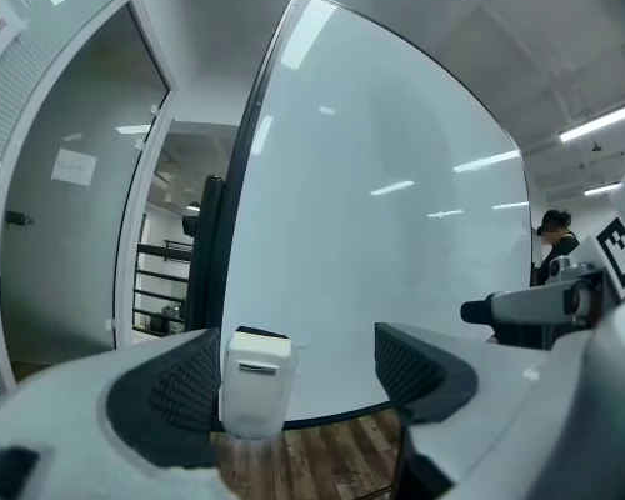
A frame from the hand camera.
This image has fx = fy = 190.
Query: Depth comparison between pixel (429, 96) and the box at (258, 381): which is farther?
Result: Pixel (429, 96).
